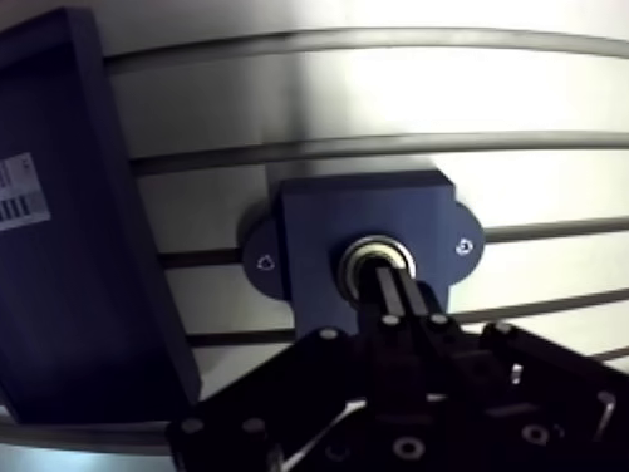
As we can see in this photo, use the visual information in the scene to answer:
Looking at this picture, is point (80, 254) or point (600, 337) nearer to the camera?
point (80, 254)

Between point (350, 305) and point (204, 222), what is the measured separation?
0.264ft

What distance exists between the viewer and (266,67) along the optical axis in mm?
200

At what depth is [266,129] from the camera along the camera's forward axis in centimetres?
21.1

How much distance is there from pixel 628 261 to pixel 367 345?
0.216 m

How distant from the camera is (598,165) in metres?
0.225

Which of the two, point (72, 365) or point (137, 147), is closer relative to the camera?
point (137, 147)

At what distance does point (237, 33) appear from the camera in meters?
0.193

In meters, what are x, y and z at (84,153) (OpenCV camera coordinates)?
(-0.107, -0.039, 0.204)

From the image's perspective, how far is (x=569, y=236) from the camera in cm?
24.2

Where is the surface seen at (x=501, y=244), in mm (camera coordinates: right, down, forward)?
(99, 4, 241)

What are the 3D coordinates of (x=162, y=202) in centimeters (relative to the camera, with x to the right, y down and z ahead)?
(-7.3, -1.6, 22.3)

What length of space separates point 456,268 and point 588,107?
0.359ft

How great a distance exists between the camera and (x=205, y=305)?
24.8cm

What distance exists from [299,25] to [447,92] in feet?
0.239

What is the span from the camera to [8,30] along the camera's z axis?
6.22 inches

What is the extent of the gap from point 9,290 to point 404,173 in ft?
0.725

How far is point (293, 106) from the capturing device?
20.8cm

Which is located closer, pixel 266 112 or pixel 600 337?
pixel 266 112

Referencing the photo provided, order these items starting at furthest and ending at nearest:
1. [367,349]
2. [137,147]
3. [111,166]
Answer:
1. [137,147]
2. [111,166]
3. [367,349]

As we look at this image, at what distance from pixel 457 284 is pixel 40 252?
0.221 meters

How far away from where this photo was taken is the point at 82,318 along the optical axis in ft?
0.788

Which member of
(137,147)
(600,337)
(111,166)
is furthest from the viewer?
(600,337)
